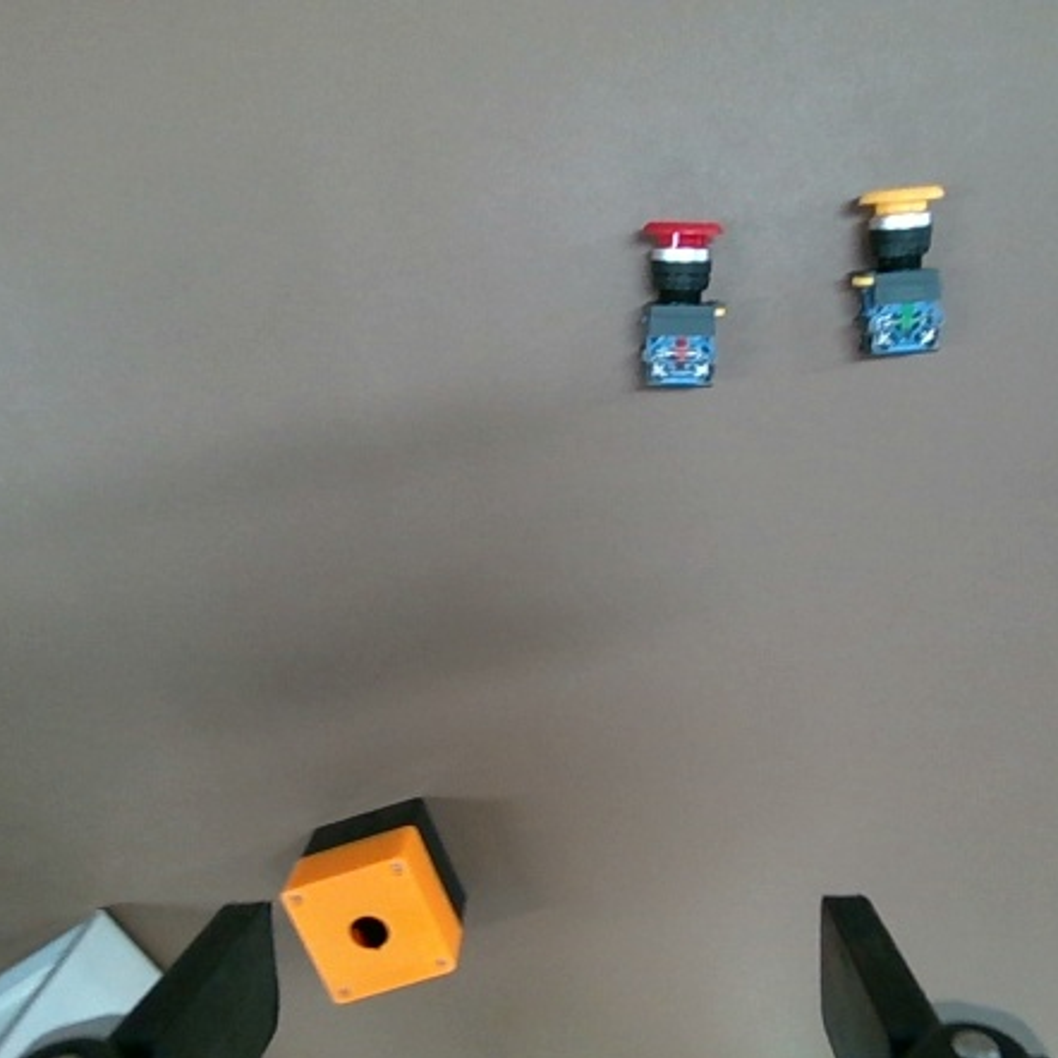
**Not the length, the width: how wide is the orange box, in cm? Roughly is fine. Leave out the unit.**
9

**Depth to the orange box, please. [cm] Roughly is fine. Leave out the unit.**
49

